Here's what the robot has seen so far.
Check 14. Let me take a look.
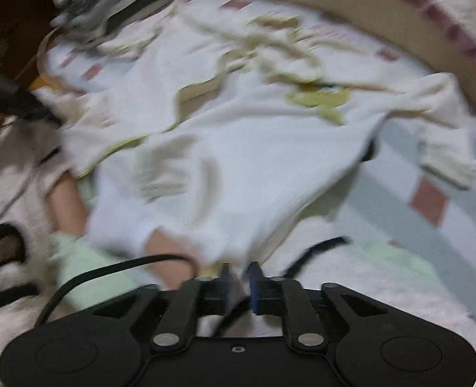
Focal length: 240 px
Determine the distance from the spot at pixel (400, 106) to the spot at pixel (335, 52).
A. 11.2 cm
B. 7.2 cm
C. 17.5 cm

C

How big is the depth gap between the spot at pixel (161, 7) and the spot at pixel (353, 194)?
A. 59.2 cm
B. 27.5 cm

B

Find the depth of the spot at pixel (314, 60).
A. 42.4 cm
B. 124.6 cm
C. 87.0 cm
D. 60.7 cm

A

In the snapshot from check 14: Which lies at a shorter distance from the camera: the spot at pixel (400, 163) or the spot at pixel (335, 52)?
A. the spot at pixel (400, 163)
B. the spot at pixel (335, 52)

A

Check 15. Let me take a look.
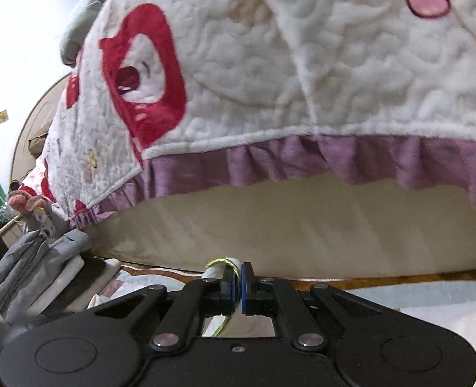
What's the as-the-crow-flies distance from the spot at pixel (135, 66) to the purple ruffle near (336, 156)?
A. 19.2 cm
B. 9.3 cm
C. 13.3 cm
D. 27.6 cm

D

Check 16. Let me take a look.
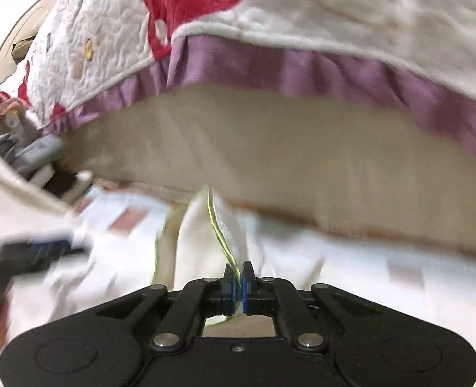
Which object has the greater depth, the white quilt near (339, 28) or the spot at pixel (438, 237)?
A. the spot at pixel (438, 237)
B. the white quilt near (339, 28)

A

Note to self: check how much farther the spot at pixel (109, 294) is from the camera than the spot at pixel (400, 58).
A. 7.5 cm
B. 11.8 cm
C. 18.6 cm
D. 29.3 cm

B

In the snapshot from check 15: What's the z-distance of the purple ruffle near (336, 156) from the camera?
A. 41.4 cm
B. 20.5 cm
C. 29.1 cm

B

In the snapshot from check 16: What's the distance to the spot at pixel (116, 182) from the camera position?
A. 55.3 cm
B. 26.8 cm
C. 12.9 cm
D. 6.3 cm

A

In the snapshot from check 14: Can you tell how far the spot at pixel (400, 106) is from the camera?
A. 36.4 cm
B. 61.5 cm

A

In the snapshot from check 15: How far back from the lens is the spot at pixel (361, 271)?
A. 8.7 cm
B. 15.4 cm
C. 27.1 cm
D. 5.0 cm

C

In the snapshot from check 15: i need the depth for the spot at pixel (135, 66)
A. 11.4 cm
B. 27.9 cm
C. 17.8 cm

B

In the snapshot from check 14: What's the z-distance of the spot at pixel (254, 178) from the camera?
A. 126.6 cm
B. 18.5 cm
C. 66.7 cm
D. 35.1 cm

D

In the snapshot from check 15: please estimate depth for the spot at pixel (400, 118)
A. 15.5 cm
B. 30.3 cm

A

